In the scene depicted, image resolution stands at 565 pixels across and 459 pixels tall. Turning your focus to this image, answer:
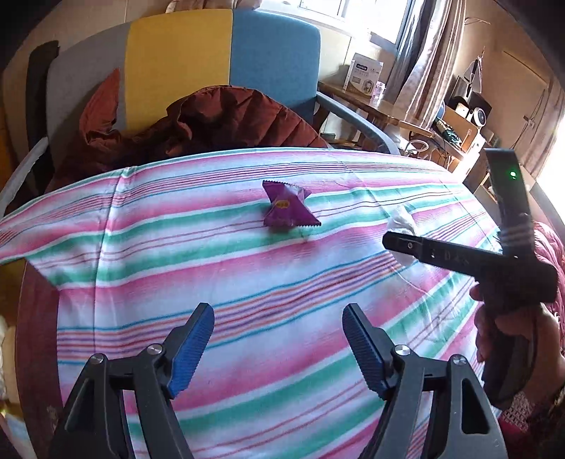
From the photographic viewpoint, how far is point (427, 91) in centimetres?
96.8

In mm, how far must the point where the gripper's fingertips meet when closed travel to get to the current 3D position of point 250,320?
41

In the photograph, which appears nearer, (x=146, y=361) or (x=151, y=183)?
(x=146, y=361)

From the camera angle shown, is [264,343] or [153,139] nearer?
[264,343]

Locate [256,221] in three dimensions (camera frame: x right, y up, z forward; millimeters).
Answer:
(-22, 26, 225)

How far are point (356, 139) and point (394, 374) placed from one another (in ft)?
5.712

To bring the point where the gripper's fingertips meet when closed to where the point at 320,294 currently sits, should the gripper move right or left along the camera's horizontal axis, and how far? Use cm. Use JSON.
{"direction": "right", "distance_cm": 3.8}

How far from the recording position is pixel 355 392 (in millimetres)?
133

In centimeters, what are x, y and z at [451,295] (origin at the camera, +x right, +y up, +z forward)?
(22.8, -6.4, 21.1)

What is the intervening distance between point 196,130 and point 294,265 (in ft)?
1.287

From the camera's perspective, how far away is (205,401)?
0.113 metres

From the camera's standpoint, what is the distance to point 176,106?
355 millimetres

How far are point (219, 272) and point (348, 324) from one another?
11.6 cm

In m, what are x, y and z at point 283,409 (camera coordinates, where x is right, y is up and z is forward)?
(0.004, -0.112, 0.119)

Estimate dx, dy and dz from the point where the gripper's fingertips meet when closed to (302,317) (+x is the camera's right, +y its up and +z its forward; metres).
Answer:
(0.020, -0.023, 0.038)

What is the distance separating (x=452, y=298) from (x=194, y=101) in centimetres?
56.0

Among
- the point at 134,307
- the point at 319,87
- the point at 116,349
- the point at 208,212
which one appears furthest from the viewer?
the point at 319,87

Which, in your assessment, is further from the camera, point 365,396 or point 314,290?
point 314,290

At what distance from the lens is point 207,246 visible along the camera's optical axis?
194mm

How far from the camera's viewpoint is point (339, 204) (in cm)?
27.2

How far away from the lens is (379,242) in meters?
0.244

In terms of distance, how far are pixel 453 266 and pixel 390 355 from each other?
0.094m

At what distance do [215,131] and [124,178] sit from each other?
25.0cm

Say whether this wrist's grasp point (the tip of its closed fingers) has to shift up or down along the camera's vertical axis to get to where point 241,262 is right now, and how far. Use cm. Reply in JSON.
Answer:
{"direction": "up", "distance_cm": 2.1}

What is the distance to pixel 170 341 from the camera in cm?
7.7

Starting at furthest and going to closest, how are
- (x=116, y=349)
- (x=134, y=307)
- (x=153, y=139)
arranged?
1. (x=153, y=139)
2. (x=134, y=307)
3. (x=116, y=349)

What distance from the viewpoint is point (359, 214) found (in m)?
0.268
